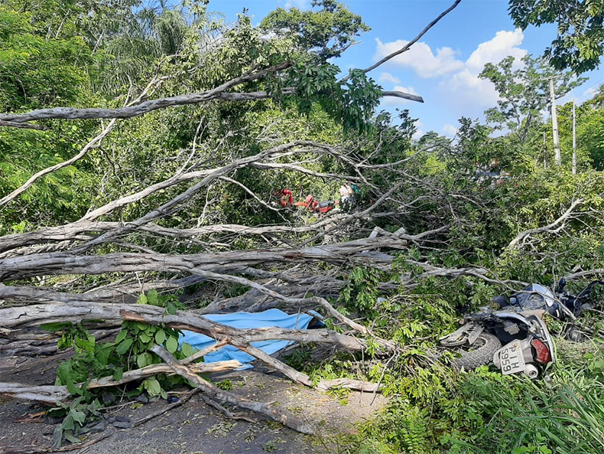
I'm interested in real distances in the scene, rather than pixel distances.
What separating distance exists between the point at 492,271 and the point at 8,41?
8926 millimetres

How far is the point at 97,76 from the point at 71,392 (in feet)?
36.4

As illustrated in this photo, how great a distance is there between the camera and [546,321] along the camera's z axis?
379 centimetres

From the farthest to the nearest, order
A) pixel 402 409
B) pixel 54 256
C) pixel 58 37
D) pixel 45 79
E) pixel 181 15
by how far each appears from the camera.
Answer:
pixel 181 15, pixel 58 37, pixel 45 79, pixel 54 256, pixel 402 409

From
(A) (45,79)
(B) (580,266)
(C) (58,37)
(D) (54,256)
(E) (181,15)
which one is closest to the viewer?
(D) (54,256)

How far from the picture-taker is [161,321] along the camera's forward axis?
3.57 m

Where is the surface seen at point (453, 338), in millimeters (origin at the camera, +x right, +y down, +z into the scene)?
(1351, 999, 3773)

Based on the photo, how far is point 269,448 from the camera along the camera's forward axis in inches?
113

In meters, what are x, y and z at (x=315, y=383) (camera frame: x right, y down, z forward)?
(0.12, 1.38, 3.72)

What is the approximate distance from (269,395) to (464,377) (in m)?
1.66

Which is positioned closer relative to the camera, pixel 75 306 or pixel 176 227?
pixel 75 306

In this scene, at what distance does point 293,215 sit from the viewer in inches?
291

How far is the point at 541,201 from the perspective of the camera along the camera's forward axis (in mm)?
6156

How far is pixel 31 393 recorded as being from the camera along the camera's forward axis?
3.28 metres

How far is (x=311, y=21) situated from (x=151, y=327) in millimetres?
28336

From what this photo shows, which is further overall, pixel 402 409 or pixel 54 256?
pixel 54 256

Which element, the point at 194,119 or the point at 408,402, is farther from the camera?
the point at 194,119

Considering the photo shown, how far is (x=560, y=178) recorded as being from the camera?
6.71 meters

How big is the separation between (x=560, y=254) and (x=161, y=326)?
449 centimetres

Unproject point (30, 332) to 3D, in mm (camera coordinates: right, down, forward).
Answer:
(-2805, 1089, 4352)

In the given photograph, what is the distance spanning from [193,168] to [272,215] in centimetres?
168

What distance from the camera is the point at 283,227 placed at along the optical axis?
6164 millimetres

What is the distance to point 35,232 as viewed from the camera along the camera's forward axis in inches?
187
